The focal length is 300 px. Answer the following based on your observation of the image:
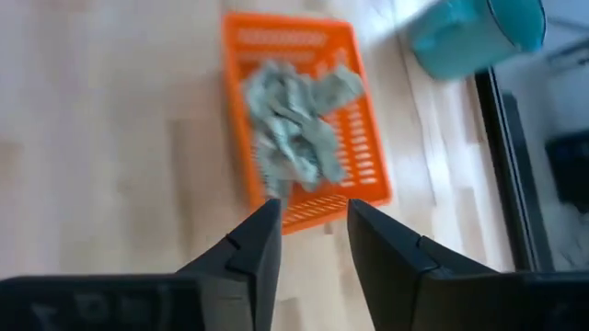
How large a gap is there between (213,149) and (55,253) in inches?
4.70

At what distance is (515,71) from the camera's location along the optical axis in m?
2.044

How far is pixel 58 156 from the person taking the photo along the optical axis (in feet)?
0.626

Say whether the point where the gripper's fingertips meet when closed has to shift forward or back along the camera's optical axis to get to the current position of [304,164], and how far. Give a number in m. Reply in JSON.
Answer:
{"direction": "forward", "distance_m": 0.126}

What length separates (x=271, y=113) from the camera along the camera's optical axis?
24.1 centimetres

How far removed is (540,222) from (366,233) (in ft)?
7.815

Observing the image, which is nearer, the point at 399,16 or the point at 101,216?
the point at 101,216

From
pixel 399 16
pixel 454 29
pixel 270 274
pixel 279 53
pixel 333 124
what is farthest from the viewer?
pixel 399 16

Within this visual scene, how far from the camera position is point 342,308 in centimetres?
26.5

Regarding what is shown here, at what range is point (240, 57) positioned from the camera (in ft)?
0.792

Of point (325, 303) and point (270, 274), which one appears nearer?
point (270, 274)

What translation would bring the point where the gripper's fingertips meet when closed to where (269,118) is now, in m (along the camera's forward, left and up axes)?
(0.125, 0.029, 0.054)

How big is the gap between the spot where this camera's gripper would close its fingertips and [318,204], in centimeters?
13.5

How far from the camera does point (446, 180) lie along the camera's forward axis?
35.3cm

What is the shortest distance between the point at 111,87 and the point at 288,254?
0.184 m

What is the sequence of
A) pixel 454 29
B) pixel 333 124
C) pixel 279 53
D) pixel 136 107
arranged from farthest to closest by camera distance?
pixel 454 29 > pixel 333 124 > pixel 279 53 > pixel 136 107

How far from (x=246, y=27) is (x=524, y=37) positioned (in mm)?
307

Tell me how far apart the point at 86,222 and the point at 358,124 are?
0.210 metres

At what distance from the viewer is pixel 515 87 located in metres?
2.005

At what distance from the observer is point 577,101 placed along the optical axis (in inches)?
93.83

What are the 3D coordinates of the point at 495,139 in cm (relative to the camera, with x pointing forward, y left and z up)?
(39.7, -27.1, 3.2)

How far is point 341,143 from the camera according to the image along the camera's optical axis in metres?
0.269

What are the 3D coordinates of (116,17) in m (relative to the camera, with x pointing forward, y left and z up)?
(0.219, 0.130, 0.108)

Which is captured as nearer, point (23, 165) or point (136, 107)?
point (23, 165)

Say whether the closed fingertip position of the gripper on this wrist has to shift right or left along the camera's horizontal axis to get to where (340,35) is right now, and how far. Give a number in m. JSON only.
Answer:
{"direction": "right", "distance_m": 0.029}

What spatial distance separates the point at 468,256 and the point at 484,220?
0.056 meters

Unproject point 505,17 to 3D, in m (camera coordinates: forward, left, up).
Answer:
(0.333, -0.240, 0.165)
